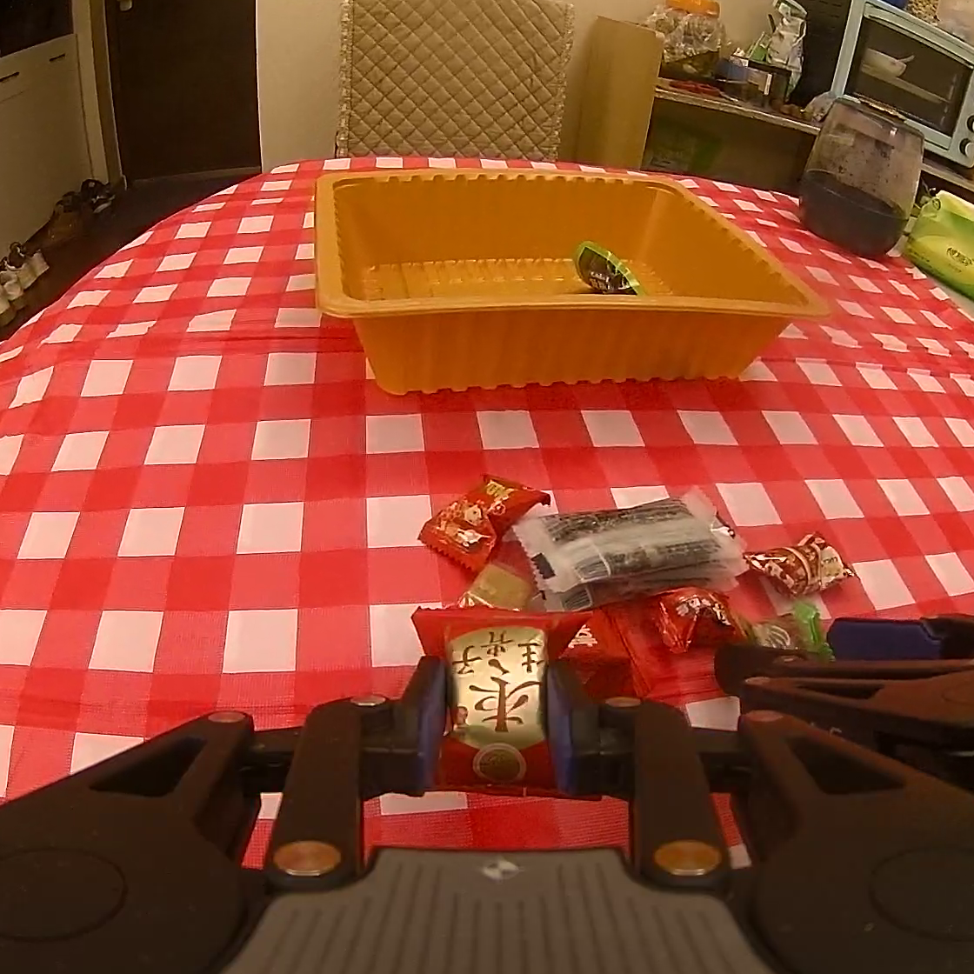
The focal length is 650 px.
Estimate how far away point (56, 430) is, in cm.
29.1
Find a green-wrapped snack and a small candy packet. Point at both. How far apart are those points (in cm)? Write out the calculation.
Green-wrapped snack: at (603, 272), depth ≈ 38.9 cm
Small candy packet: at (469, 527), depth ≈ 25.9 cm
Gap across the image ≈ 17.7 cm
Depth gap = 38.9 − 25.9 = 13.0 cm
Distance = √(gap across the image² + depth gap²) = √(17.7² + 13.0²) = 22.0 cm
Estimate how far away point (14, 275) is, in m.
1.743
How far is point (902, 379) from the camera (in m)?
0.404
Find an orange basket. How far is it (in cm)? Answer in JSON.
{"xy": [454, 276], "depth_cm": 42.7}
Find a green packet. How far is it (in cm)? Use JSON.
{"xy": [951, 244], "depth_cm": 57.5}
